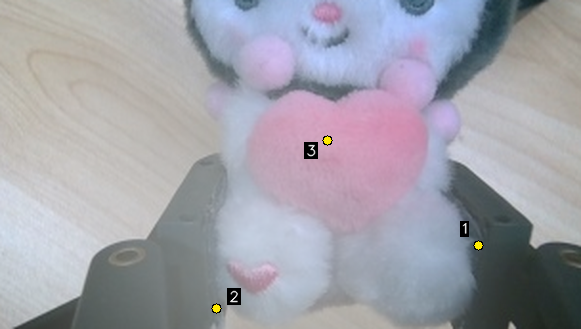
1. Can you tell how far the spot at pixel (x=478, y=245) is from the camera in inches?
2.9
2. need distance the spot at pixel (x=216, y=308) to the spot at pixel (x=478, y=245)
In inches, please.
1.9
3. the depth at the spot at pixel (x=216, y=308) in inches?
3.0
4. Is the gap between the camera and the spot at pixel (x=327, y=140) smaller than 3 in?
Yes
